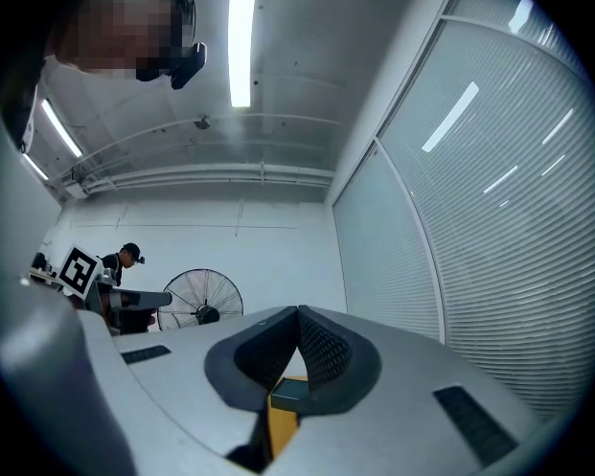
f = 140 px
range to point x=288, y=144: 2139 millimeters
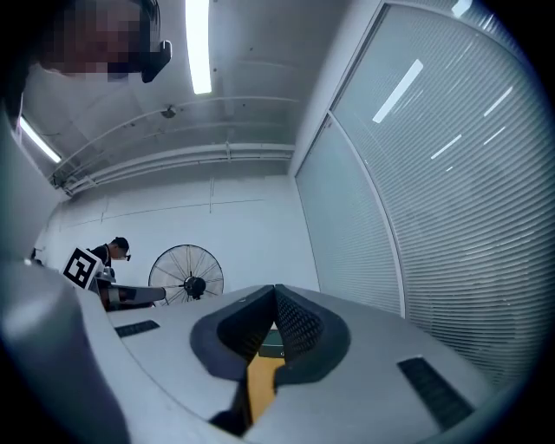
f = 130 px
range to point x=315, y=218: 1626 millimeters
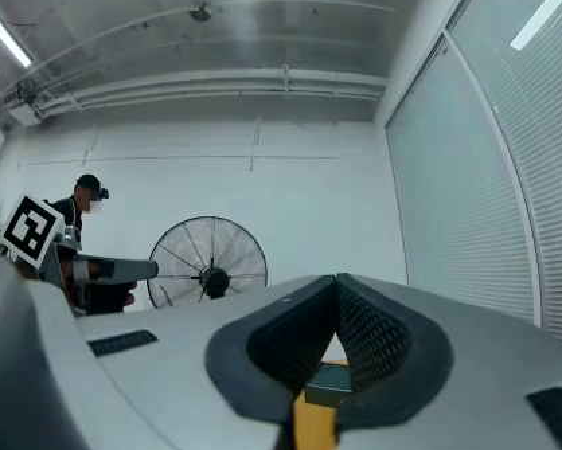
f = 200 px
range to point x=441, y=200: 1000 millimeters
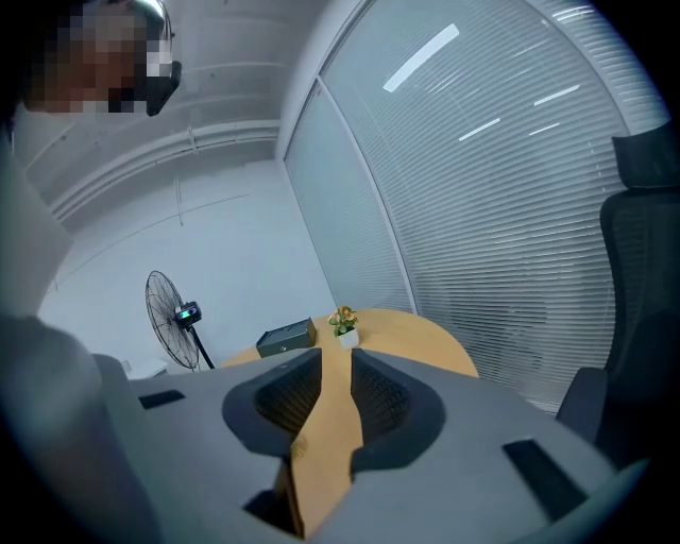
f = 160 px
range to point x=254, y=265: 1727 millimeters
